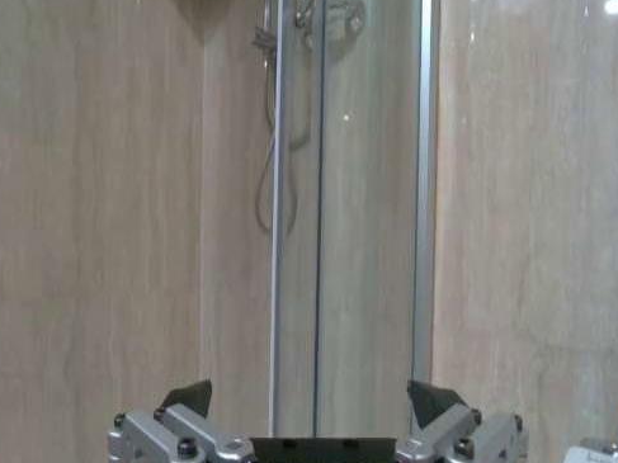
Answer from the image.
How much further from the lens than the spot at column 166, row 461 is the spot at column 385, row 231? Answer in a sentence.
The gap is 926 millimetres.
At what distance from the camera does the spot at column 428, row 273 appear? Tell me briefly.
971 millimetres, roughly.
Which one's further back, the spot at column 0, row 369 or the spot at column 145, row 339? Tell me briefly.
The spot at column 145, row 339.
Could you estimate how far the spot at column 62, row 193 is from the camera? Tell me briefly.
Depth: 1164 millimetres.
